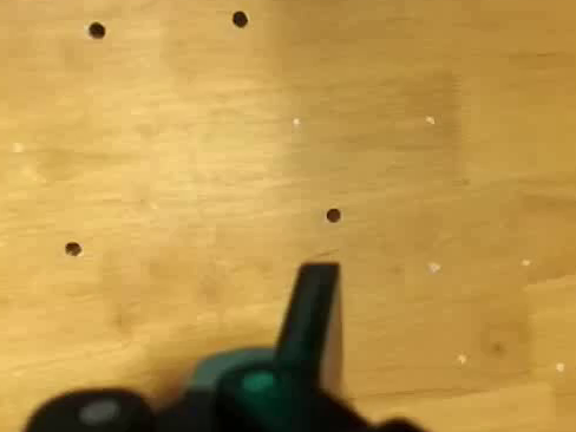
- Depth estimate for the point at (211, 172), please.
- About 54.3 cm
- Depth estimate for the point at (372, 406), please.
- About 59.4 cm
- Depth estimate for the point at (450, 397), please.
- About 59.3 cm
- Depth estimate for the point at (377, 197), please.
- About 54.8 cm
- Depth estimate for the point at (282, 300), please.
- About 56.9 cm
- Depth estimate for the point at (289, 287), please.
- About 56.6 cm
